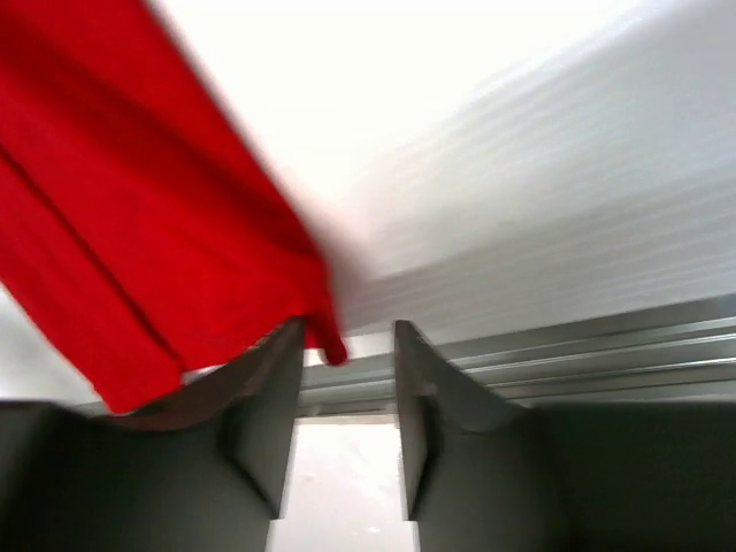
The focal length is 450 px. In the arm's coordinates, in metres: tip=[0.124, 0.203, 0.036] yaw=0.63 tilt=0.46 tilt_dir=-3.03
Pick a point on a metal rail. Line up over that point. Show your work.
Metal rail: pixel (552, 346)
Going straight down, the gripper lands at: (378, 289)
Gap right in the image ≈ 0.063 m
Gap up in the image ≈ -0.007 m
Image right, in the arm's axes = (cos(yaw), sin(yaw)) = (cos(0.63), sin(0.63)) = (0.808, 0.589)
Image up, in the arm's axes = (-sin(yaw), cos(yaw)) = (-0.589, 0.808)
Move = gap right × image right + gap up × image up = 0.063 × (0.808, 0.589) + (-0.007) × (-0.589, 0.808) = (0.055, 0.031) m
Target = tip + move = (0.124, 0.203) + (0.055, 0.031) = (0.179, 0.234) m
Distance to move = √(0.055² + 0.031²) = 0.063 m
Lined up already (within 0.02 m)? 0.063 ≥ 0.02, so no
